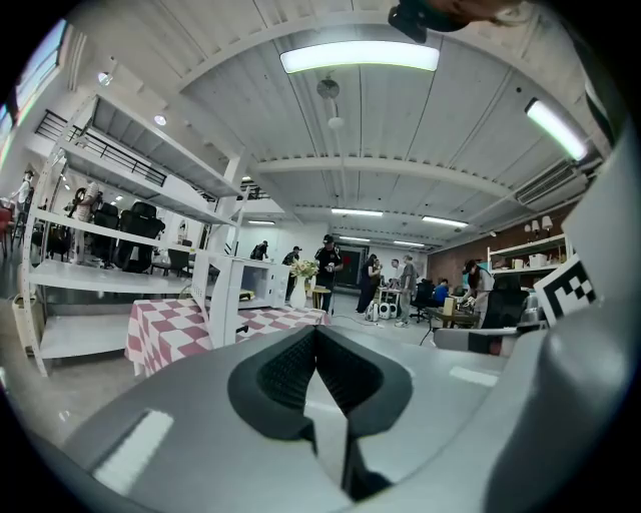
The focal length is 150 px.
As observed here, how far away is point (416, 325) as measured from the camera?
3071 millimetres

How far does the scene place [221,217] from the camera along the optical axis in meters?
1.577

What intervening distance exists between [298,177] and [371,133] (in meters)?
1.701

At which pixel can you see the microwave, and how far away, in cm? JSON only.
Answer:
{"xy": [234, 286], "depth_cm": 28.2}

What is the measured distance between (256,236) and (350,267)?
323.4 centimetres

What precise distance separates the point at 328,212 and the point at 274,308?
12.245 ft

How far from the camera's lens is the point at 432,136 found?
4.698ft

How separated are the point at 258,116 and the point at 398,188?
2.773 metres

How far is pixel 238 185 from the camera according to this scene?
7.156 ft

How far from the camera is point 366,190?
10.107 ft

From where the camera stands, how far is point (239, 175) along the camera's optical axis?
2155mm

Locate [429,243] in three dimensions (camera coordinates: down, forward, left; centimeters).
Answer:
(-27.4, 453.2, -381.1)

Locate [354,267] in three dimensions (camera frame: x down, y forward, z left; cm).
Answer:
(50.1, 490.6, -117.2)

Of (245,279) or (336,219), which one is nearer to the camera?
(245,279)

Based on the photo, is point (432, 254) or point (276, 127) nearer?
point (276, 127)

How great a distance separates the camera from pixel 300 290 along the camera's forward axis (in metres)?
0.926

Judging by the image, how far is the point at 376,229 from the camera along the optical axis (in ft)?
16.048

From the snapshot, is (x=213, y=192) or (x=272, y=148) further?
(x=272, y=148)
